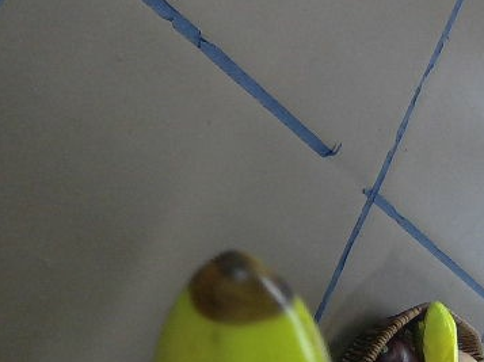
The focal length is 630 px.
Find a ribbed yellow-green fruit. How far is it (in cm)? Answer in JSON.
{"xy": [242, 354], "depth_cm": 13.1}
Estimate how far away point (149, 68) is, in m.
0.38
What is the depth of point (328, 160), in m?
0.53
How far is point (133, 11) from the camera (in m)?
0.37
